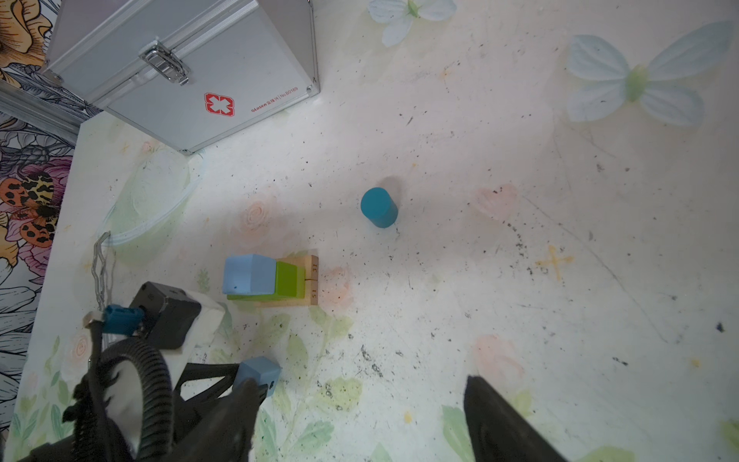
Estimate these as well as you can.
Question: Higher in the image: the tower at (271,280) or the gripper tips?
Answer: the tower at (271,280)

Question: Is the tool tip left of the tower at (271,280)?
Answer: nope

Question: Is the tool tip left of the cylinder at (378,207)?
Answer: yep

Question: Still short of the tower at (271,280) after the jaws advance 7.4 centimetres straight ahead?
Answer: yep

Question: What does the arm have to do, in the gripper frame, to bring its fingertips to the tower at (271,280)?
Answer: left: 7.7 centimetres / down: 4.1 centimetres / forward: 13.0 centimetres

